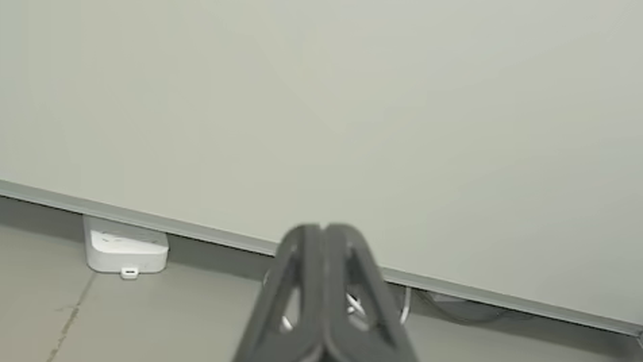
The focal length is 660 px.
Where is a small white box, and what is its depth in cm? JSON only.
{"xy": [127, 247], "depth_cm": 78.7}
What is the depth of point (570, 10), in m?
0.652
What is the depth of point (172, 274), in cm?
81.5
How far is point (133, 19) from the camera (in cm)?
64.6
